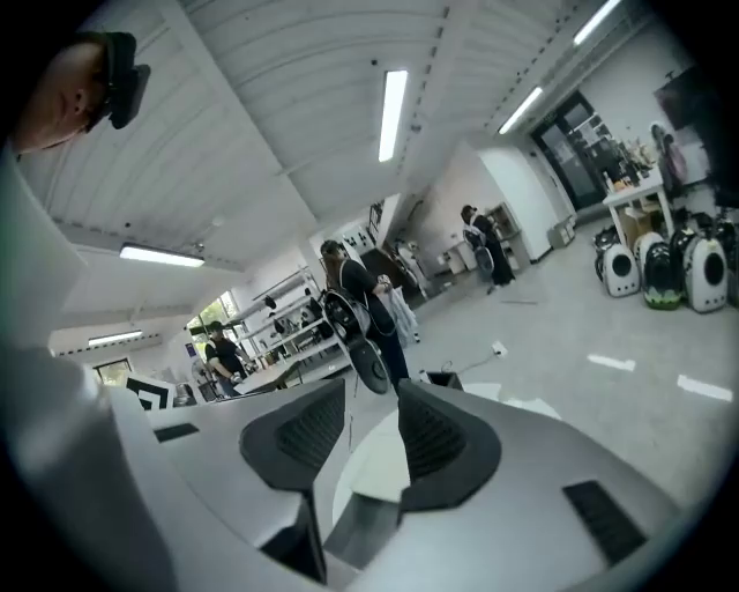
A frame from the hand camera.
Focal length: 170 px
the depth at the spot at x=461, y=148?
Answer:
2.67 m.
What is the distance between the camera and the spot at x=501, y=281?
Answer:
2.64 m.
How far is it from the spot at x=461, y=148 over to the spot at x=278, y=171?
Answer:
3.40 m.
